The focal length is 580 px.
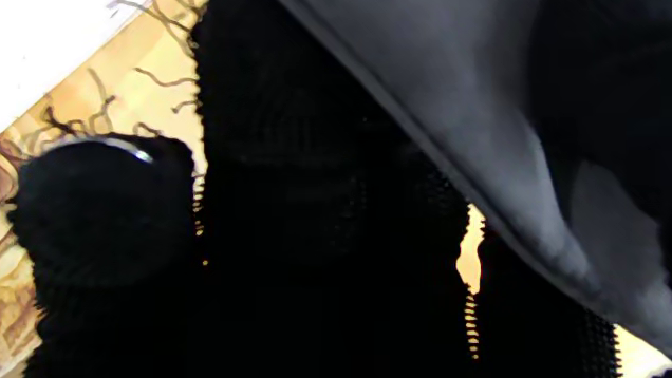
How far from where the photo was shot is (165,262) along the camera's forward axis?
0.084m

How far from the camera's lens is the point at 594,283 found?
10.0 centimetres

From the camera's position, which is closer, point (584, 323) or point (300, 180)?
point (300, 180)

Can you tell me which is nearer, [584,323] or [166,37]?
[584,323]

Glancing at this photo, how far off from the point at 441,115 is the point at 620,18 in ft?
0.095

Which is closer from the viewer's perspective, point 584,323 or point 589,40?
point 589,40

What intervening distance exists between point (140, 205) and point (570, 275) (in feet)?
0.228

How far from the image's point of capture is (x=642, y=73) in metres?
0.070

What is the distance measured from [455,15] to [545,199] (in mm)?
33

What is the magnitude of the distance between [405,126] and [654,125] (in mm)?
34

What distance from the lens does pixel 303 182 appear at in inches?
3.22

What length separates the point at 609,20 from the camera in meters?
0.076

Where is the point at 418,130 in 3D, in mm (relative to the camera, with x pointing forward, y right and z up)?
(86, 13, 9)

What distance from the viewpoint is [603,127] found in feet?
0.244

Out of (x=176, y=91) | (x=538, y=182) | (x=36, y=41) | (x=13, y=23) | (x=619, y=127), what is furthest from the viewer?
(x=176, y=91)

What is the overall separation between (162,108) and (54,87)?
8.7cm

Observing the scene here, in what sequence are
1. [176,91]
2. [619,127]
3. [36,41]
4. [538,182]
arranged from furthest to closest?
[176,91], [36,41], [538,182], [619,127]

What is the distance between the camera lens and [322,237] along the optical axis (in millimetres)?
87

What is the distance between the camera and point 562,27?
3.24 inches

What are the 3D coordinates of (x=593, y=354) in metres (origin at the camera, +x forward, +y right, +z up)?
(0.102, 0.046, -0.029)

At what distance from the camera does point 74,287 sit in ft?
0.271

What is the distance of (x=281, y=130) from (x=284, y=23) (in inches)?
0.58

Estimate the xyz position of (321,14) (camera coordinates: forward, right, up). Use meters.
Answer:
(0.079, -0.002, 0.024)
